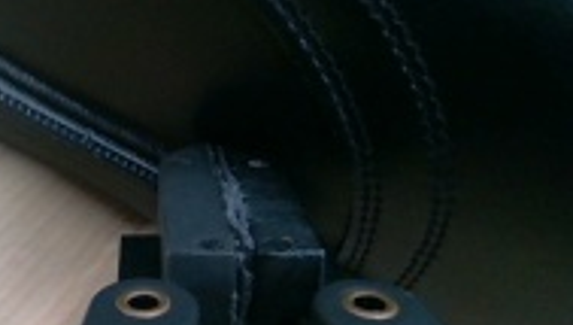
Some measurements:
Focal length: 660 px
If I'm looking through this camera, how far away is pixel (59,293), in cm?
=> 10.9 cm
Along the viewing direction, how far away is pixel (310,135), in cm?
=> 9.2 cm
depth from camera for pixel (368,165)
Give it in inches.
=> 3.6 in
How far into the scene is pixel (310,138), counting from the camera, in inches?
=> 3.6 in
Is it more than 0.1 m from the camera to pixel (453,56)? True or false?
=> false
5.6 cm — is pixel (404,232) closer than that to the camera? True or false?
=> false
